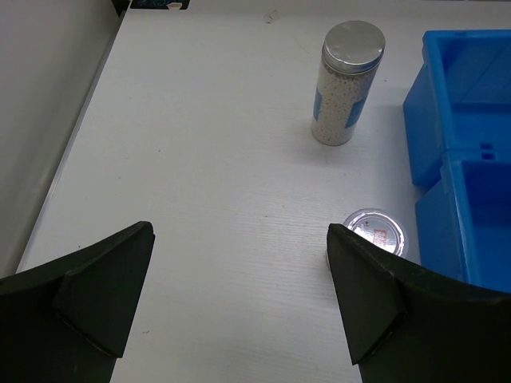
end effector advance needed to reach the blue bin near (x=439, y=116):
17 centimetres
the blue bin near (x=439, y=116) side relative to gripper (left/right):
right
